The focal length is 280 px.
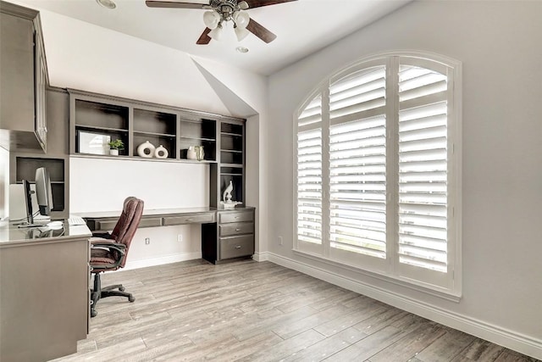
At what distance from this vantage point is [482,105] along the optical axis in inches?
94.0

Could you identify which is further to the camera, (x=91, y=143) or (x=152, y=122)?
(x=152, y=122)

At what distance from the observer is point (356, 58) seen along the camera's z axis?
3.38m

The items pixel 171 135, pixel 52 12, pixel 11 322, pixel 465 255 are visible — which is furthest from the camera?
pixel 171 135

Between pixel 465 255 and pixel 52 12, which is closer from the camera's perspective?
pixel 465 255

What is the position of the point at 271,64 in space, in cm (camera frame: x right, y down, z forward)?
(1, -182, 440)

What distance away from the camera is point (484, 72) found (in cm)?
238

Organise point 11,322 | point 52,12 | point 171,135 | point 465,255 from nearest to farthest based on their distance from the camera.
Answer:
point 11,322 → point 465,255 → point 52,12 → point 171,135

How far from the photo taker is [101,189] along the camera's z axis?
13.0 feet

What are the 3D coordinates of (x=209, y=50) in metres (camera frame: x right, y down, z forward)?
(-0.88, -1.86, 4.02)

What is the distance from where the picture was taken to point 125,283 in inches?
142

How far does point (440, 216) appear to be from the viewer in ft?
8.44

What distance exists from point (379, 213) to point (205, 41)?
2.70 m

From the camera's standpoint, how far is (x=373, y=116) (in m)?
3.15

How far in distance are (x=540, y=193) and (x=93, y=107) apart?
4.95 m

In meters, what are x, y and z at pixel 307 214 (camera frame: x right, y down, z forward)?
(0.53, 0.48, 4.04)

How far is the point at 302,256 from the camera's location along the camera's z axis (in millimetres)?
4121

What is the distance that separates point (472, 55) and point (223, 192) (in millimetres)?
3873

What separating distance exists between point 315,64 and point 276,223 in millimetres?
2498

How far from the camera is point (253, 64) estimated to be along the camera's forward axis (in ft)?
14.5

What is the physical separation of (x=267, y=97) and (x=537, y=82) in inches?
139

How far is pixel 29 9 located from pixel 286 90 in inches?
125

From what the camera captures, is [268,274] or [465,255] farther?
[268,274]
